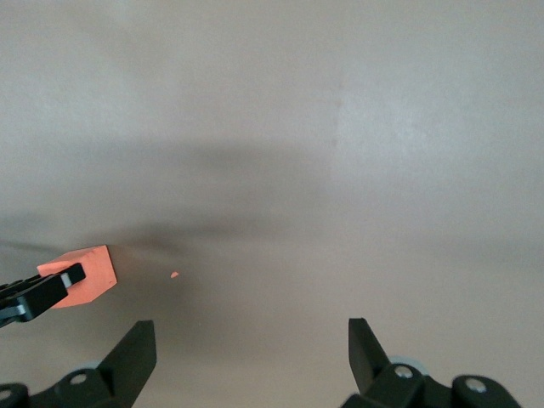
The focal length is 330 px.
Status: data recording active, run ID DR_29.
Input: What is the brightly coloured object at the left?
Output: It is an orange block.
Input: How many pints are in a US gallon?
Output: There are 8 pints in a US gallon.
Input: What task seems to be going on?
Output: A black robotic gripper seems to be grasping or moving an orange block.
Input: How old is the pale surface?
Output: Can't tell from the photo.
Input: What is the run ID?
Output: The run ID is DR_29.
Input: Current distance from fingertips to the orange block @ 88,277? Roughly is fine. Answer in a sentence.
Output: Right now, the orange block @ 88,277 is 0.34 metres from the gripper tips.
